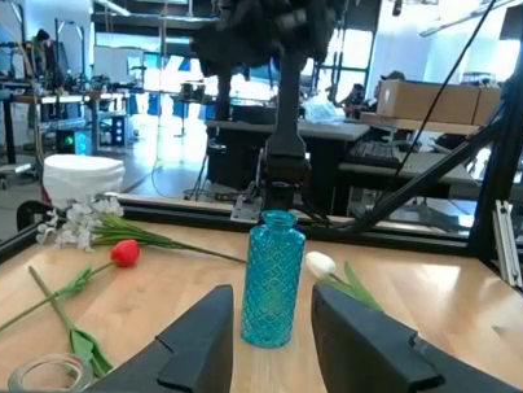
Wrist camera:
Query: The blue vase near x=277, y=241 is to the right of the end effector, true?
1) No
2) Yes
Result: 2)
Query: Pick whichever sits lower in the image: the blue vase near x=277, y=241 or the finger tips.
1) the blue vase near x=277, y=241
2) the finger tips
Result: 2)
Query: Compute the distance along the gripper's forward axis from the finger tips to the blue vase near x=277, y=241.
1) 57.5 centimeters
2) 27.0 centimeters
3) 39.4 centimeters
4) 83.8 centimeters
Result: 2)
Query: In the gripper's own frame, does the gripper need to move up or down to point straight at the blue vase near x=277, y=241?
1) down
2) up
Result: 1)
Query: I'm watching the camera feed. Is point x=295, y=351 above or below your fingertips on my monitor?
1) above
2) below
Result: 2)
